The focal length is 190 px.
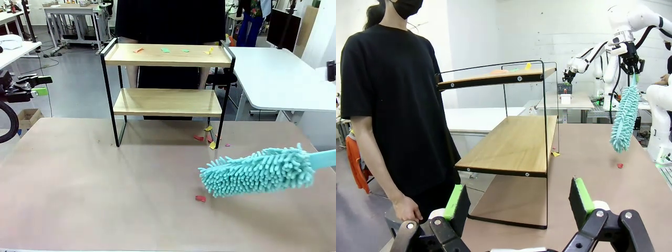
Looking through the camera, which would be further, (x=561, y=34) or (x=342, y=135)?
(x=342, y=135)

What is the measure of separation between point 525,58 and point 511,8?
1.07 metres

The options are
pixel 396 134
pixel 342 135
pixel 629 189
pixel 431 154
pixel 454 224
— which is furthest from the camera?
pixel 342 135

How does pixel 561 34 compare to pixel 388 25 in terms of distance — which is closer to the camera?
pixel 388 25

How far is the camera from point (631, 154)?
64.8 centimetres

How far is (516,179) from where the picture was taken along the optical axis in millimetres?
603

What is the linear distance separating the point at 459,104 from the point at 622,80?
2544mm

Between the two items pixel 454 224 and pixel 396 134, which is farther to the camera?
pixel 396 134

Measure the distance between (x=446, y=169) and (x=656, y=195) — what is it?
0.74 m

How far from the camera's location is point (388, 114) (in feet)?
1.67

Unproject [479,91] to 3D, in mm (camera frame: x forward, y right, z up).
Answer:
(2515, -340, 506)

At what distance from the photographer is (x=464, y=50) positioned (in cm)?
213.9

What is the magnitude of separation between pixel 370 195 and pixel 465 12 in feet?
8.62

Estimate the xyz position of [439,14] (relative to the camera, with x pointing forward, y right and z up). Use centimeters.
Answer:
(174.5, -72.6, 126.8)

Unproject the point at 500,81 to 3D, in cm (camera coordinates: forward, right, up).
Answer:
(30.7, -0.6, 7.9)

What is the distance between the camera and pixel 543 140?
1.605ft

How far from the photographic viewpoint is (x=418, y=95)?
592 millimetres

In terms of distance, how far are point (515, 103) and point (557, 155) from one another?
10.226 feet

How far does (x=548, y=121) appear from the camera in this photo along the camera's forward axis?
24.67 inches

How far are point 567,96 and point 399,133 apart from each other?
1804 millimetres

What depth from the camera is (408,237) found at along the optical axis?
0.08 meters

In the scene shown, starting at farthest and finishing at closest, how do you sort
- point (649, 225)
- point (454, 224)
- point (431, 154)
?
1. point (431, 154)
2. point (649, 225)
3. point (454, 224)

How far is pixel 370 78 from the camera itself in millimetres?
450
